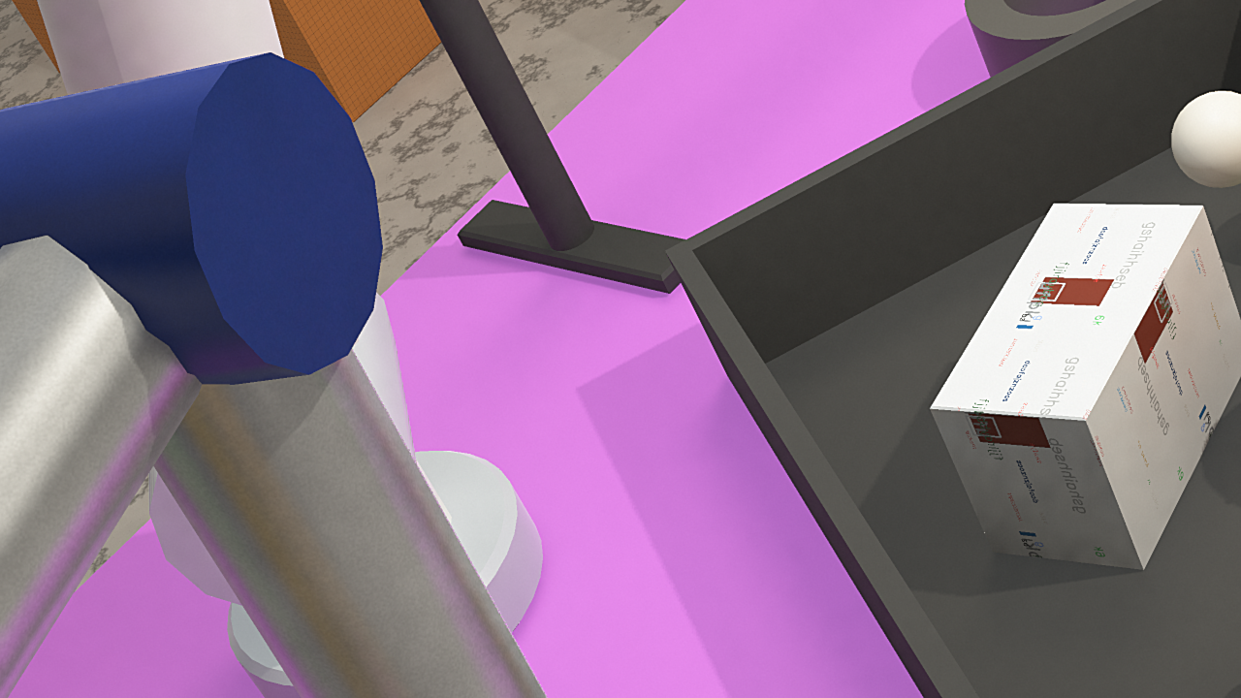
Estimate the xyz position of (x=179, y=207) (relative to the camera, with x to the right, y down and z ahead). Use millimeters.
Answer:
(-80, -26, 426)

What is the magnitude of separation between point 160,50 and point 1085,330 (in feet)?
1.152

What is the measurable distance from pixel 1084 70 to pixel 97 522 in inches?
27.19

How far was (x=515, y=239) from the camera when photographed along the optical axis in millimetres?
1222

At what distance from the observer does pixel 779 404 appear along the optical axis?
3.014 ft

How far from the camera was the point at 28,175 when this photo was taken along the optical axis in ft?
1.463

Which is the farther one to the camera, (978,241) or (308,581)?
(978,241)

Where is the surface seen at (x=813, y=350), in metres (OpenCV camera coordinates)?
(0.087, 0.001, 1.060)

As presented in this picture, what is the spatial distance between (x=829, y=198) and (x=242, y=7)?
29.8cm

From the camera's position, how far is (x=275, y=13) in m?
3.414

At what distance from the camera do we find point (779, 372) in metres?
1.058

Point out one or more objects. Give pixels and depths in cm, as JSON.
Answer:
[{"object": "box", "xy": [1095, 383], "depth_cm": 84.3}]

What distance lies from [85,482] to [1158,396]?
537mm

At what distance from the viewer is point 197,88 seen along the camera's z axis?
437 mm

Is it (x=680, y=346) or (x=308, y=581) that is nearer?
(x=308, y=581)

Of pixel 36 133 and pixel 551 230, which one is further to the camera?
pixel 551 230

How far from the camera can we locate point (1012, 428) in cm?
85.4

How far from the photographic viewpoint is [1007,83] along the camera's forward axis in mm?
1029
